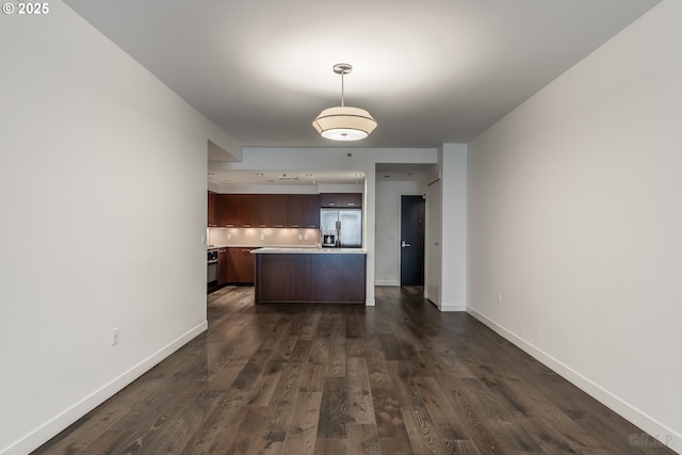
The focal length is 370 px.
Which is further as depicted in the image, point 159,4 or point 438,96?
point 438,96

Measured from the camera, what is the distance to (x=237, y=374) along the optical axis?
125 inches

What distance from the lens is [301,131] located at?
16.9 feet

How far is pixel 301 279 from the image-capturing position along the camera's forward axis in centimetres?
645

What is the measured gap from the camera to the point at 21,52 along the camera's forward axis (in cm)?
200

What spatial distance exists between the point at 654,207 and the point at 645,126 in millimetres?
528

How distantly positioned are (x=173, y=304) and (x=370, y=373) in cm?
207

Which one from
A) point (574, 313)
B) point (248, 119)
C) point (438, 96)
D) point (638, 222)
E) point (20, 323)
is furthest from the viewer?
point (248, 119)

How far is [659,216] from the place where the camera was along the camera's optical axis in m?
2.26

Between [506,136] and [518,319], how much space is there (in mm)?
2107

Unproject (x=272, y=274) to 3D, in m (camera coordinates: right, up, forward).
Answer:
(-1.19, -0.81, 6.45)

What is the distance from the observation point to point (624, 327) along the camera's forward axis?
252cm

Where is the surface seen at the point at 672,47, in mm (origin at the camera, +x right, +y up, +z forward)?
(1935, 1050, 2166)

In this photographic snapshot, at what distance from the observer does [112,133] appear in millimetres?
2760

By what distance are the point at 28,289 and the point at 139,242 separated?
1087mm

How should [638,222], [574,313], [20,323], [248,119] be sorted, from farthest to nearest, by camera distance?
1. [248,119]
2. [574,313]
3. [638,222]
4. [20,323]

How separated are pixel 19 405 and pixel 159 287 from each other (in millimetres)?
1518

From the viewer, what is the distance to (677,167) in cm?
215

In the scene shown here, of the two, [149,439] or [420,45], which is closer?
[149,439]

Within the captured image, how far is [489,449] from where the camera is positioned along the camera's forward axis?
2111mm

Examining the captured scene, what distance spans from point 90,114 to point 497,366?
12.7ft

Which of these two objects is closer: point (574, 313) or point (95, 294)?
point (95, 294)

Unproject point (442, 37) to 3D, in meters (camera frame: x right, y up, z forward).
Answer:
(0.73, 1.36, 2.66)
